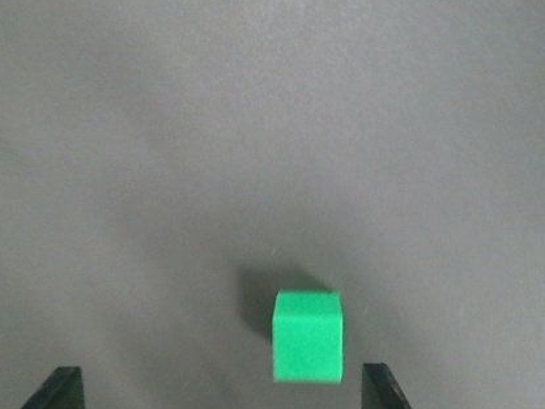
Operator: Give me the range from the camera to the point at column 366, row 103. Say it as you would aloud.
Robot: Twenty-six centimetres
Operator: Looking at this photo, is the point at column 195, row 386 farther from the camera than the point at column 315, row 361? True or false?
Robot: True
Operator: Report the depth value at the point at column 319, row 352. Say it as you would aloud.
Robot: Twenty-five centimetres
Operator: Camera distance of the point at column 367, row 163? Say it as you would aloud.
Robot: Twenty-six centimetres
